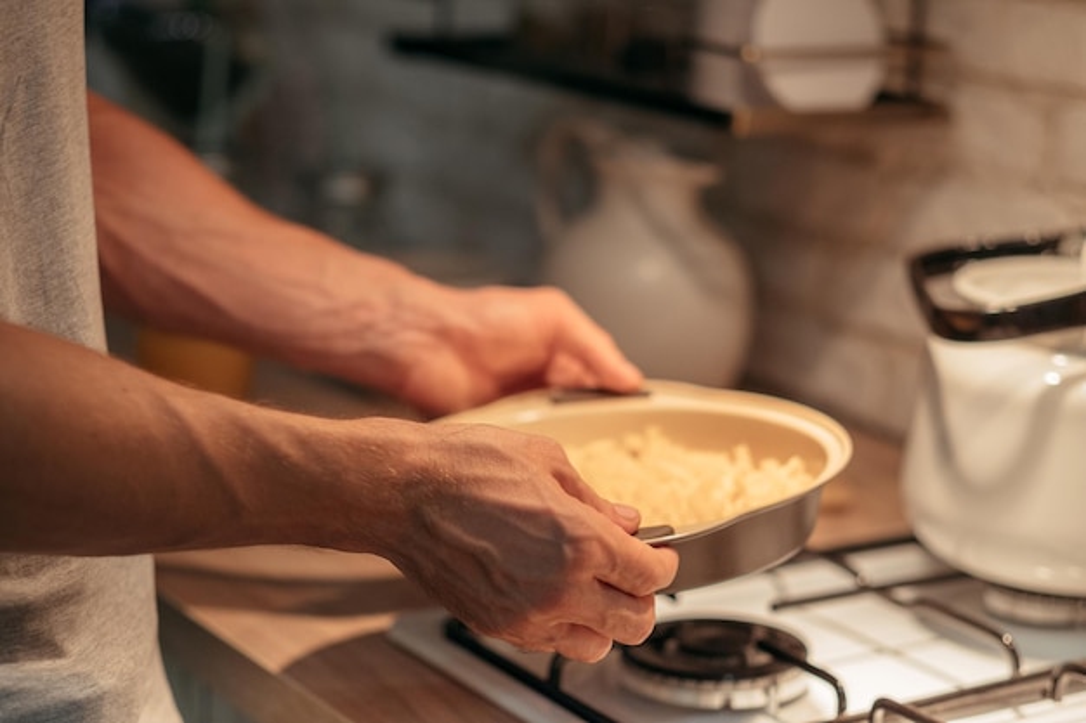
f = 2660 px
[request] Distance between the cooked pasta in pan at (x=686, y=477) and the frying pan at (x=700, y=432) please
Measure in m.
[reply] 0.12m
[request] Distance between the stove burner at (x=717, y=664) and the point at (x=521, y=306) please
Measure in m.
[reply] 0.34m
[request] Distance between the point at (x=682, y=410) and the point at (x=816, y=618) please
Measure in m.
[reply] 0.16m
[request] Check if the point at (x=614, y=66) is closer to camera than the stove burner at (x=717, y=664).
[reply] No
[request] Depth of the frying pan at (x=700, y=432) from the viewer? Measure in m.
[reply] 1.74m
